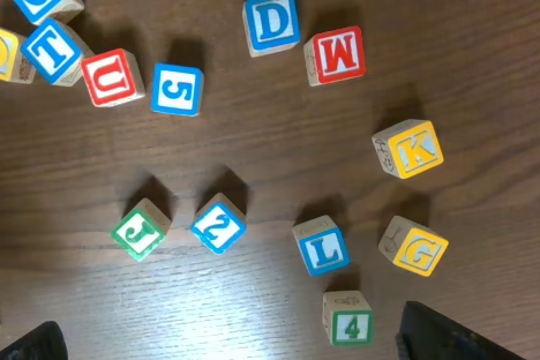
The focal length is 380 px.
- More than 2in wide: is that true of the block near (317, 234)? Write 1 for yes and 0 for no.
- 0
